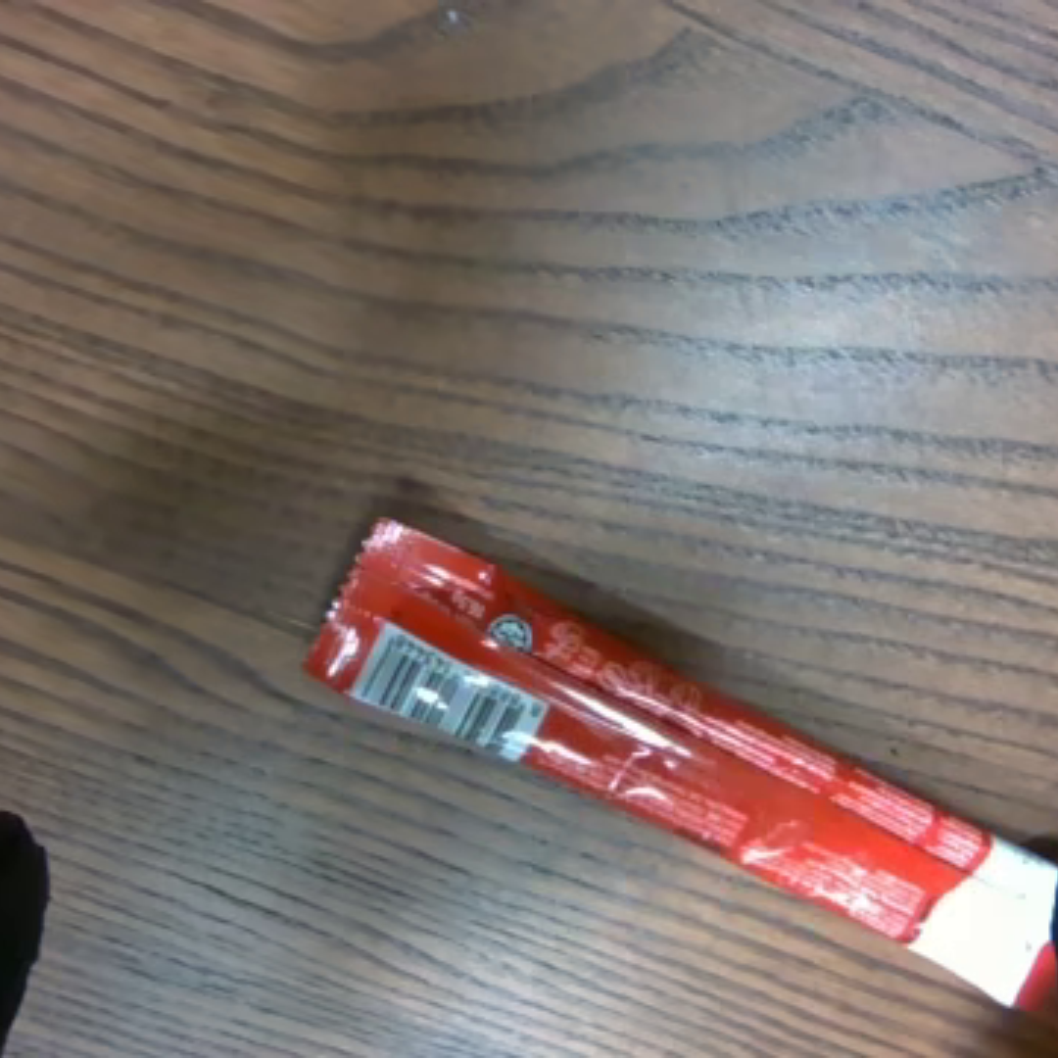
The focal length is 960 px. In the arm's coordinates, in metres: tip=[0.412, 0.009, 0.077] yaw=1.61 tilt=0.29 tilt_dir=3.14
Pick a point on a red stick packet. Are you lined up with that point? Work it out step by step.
Red stick packet: pixel (404, 650)
Going straight down, the gripper lands at: (525, 654)
Offset right in the picture ≈ -0.021 m
Offset up in the picture ≈ 0.000 m
Picture right, in the arm's axes = (cos(yaw), sin(yaw)) = (cos(1.61), sin(1.61)) = (-0.039, 0.999)
Picture up, in the arm's axes = (-sin(yaw), cos(yaw)) = (-0.999, -0.039)
Move = offset right * picture right + offset up * picture up = -0.021 * (-0.039, 0.999) + 0.000 * (-0.999, -0.039) = (0.001, -0.021) m
New position = tip + move = (0.412, 0.009) + (0.001, -0.021) = (0.413, -0.012) m
Length of the move = sqrt(0.001^2 + (-0.021)^2) = 0.021 m
Lined up (within 0.02 m)? 0.021 >= 0.02, so no
